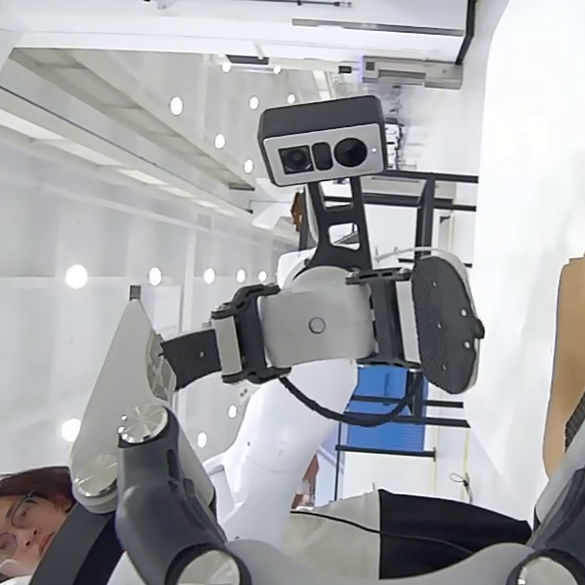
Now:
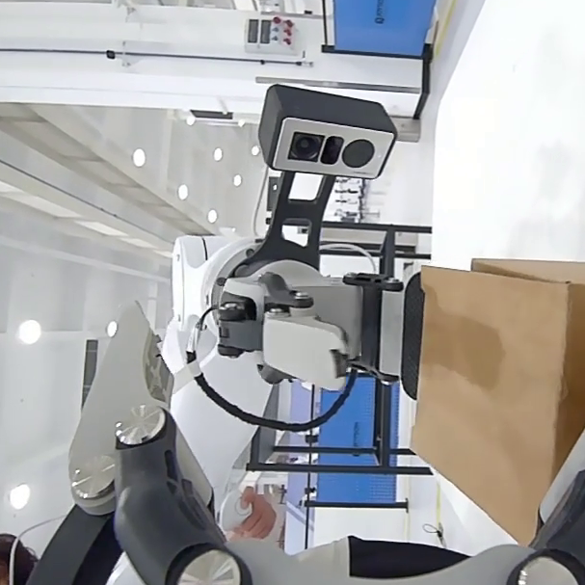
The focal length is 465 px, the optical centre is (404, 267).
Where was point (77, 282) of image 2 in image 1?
[121, 228]
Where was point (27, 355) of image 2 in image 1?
[75, 298]
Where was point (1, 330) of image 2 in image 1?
[50, 274]
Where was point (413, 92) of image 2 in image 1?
[457, 34]
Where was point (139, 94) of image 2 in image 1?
[175, 39]
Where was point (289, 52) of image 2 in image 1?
out of view
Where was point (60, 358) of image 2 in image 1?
[105, 301]
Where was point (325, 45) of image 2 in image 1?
out of view
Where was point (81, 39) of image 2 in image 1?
out of view
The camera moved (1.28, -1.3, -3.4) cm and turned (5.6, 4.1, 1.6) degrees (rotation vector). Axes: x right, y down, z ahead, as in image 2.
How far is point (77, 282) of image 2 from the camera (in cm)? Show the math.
Same point in image 1: (121, 228)
Lens distortion: small
Without the rotation = (121, 228) rotated by (-5.6, -4.1, -1.6) degrees = (74, 282)
Disparity in x = 74 − 77 = -3 px, too small to triangulate
Estimated depth ≈ 454.9 cm
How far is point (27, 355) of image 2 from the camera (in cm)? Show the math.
Same point in image 1: (75, 298)
Lens distortion: too large to triangulate
Estimated depth ≈ 410.0 cm
